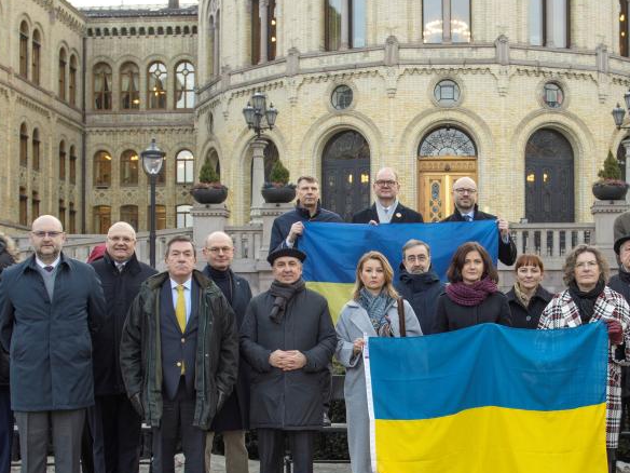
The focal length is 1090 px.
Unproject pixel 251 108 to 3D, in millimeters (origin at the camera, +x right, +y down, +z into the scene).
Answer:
(-1425, -2911, 25139)

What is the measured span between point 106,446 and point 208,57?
36.7 metres

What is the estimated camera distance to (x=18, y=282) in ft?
28.0

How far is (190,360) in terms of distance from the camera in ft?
28.0

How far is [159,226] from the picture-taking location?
51.4 meters

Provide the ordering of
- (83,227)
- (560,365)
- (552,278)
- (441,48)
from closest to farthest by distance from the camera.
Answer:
(560,365), (552,278), (441,48), (83,227)

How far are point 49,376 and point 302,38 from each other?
31.0 m

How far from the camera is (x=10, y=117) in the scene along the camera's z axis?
4275 cm

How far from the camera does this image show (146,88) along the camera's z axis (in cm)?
5125

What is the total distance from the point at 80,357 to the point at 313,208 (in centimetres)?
358

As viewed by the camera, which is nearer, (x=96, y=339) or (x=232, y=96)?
(x=96, y=339)

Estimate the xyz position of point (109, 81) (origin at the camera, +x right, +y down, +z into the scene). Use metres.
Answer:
(-9.46, -7.15, 51.59)

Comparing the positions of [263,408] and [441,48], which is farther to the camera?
[441,48]

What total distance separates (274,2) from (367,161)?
286 inches

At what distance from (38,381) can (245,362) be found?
1.58 meters

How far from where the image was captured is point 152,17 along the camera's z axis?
167 ft

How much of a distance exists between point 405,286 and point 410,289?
0.08 metres

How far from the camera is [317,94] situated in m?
37.9

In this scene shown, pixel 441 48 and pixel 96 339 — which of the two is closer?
pixel 96 339

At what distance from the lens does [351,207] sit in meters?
37.7

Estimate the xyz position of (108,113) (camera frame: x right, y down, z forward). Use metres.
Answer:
(-9.38, -5.58, 50.88)

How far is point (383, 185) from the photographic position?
10.9 metres

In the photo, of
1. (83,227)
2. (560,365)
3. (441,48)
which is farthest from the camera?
(83,227)
